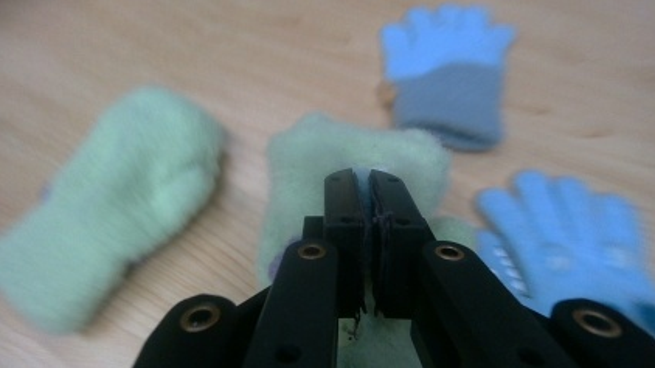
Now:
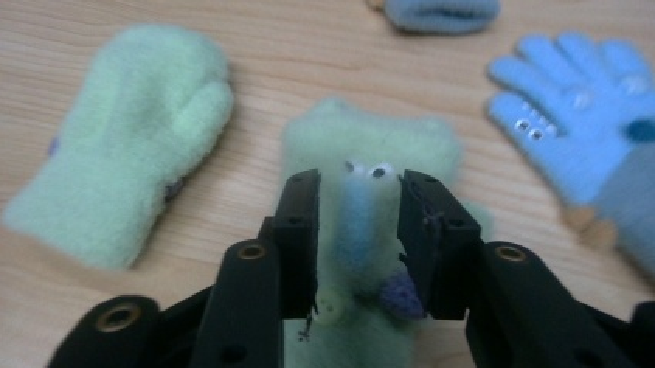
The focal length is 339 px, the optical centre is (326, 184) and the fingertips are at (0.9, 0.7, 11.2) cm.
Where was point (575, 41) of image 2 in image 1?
[572, 188]
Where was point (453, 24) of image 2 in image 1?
[453, 141]
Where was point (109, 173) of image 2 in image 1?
[79, 239]
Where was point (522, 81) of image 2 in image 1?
[506, 222]
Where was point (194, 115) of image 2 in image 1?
[172, 193]
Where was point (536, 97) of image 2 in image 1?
[514, 244]
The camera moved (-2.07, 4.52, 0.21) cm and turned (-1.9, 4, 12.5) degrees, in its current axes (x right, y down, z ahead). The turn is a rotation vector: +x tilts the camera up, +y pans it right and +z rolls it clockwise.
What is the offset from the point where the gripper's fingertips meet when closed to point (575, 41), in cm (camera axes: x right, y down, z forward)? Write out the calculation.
In image 1: (572, 188)
Lens distortion: small
Corrected for the turn = (572, 188) rotated by (1.9, -4, -12.5) degrees = (532, 128)
Disparity in y = 128 − 41 = 87 px
Pixels from centre = 128 − 184 = -56 px
Depth = (focal length × move down − pixels from centre × move ahead) / disparity = (339 × 4.52 − (-56) × 0.21) / 87 = (1532.28 − (-11.76)) / 87 = 1544.04 / 87 = 17.7 cm
Right of the camera ≈ 13.1 cm
Down from the camera ≈ -7.6 cm
Offset = (right, down, depth) − fingertips = (13.1, -7.6, 17.7) − (0.9, 0.7, 11.2) = (12.2, -8.3, 6.5) cm
Between the fingers? no
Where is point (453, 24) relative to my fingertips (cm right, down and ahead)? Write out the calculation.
In image 1: (453, 141)
Lens distortion: small
Corrected for the turn = (453, 141) rotated by (1.9, -4, -12.5) degrees = (414, 107)
Disparity in y = 107 − 24 = 83 px
Pixels from centre = 107 − 184 = -77 px
Depth = (focal length × move down − pixels from centre × move ahead) / disparity = (339 × 4.52 − (-77) × 0.21) / 83 = (1532.28 − (-16.17)) / 83 = 1548.45 / 83 = 18.7 cm
Right of the camera = (x − centre x) × depth / focal length = (453 − 326) × 18.7 / 339 = 7.0 cm
Down from the camera = (y − centre y) × depth / focal length = (24 − 184) × 18.7 / 339 = -8.8 cm
Offset = (right, down, depth) − fingertips = (7.0, -8.8, 18.7) − (0.9, 0.7, 11.2) = (6.1, -9.5, 7.5) cm
Between the fingers? no
